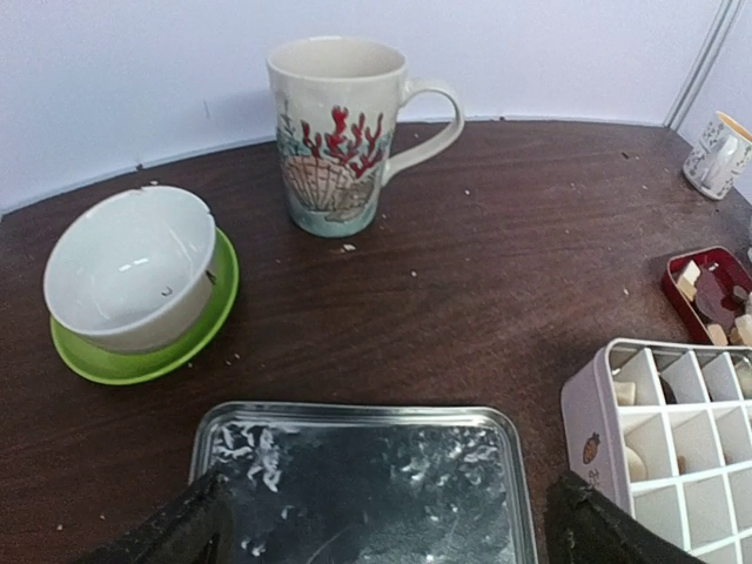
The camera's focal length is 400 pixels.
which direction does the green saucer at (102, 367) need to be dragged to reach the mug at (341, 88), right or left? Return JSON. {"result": "right"}
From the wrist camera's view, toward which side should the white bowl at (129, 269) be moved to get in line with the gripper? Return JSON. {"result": "right"}
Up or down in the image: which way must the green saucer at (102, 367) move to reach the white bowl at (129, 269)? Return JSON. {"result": "up"}
